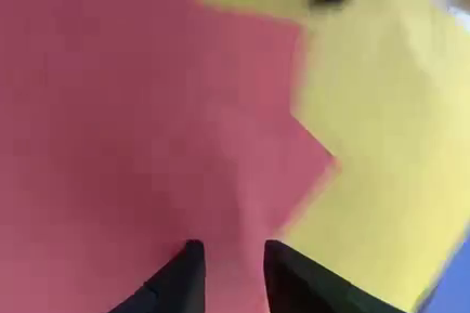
### From the fingertips, how would one move along the gripper's axes to arrive at the red sheet near column 235, row 211, in inches?
0.0 in left; 0.5 in up; 0.4 in forward

